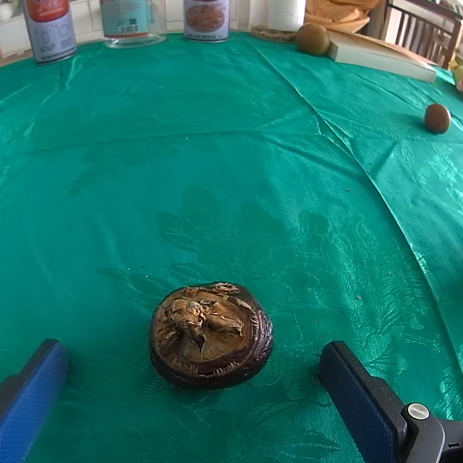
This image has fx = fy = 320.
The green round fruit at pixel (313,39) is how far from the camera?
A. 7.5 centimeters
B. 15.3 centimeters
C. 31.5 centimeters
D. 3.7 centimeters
C.
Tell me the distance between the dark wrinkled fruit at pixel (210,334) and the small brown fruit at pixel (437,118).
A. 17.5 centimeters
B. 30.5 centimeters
B.
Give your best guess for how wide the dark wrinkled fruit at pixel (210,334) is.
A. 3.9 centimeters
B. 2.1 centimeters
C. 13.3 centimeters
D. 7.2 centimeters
A.
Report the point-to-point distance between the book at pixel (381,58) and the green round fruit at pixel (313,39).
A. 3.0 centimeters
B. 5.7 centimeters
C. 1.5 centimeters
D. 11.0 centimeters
D.
